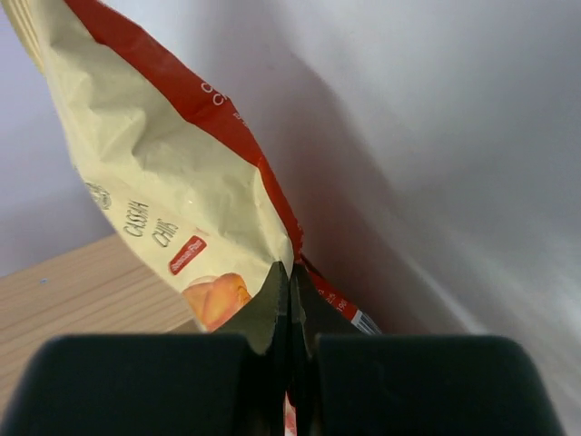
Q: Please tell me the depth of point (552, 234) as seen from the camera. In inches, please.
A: It's roughly 4 in from the lens.
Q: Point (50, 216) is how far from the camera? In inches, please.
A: I'd say 27 in.
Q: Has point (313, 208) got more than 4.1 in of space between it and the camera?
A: Yes
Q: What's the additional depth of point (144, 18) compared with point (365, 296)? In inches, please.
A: Depth difference is 5 in.
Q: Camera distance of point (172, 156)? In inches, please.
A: Maybe 5 in.
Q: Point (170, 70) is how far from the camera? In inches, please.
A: It's roughly 6 in from the lens.
